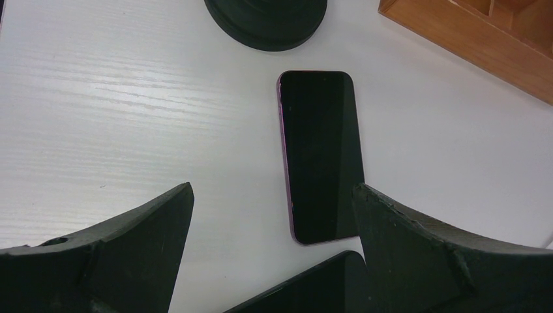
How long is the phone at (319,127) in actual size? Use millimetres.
145
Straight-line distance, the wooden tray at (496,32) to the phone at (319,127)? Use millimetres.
196
